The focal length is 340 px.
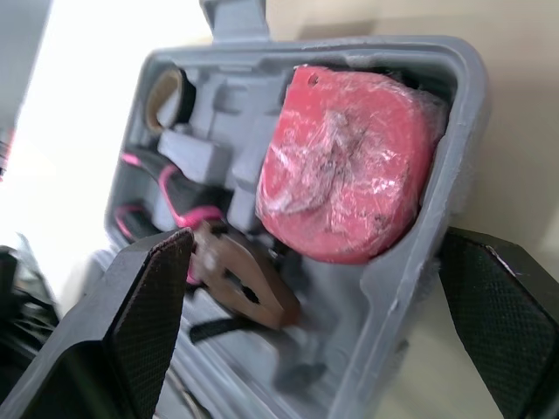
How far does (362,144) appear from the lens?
8.9cm

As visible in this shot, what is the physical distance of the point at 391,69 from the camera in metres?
0.094

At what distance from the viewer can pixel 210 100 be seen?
0.555ft

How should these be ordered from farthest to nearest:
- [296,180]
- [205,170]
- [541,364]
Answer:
1. [205,170]
2. [296,180]
3. [541,364]

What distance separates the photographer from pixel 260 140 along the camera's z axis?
13.1 centimetres

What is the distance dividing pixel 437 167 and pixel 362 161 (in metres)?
0.019

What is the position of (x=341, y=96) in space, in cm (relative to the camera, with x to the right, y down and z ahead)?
(1.7, -3.2, 9.7)

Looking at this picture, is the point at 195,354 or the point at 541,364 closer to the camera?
the point at 541,364

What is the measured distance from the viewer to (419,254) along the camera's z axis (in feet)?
0.248

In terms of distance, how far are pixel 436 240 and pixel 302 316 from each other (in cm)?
5.4

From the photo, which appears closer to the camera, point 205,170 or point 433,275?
point 433,275

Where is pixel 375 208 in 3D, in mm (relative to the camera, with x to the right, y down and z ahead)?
(23, -1, 83)

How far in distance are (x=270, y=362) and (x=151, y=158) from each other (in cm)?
11.9

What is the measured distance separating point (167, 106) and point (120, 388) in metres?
0.169

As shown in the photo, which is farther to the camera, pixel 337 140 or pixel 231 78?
pixel 231 78

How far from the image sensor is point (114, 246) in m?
0.202

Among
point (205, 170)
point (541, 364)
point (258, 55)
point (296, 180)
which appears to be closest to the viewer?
point (541, 364)

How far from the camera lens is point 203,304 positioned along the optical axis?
139 mm

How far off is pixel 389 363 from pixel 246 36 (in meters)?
0.124

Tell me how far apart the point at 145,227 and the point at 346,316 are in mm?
135

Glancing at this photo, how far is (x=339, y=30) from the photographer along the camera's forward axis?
4.88 inches

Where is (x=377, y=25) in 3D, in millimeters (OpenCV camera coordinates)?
(32, -61, 112)

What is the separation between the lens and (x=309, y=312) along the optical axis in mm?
111
